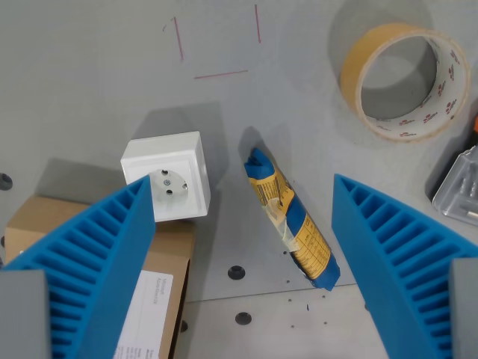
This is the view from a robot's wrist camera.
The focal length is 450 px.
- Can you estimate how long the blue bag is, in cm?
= 15.1
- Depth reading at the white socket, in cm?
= 37.9
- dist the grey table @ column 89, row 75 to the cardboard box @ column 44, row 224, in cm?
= 13.1
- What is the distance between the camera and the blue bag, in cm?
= 40.5
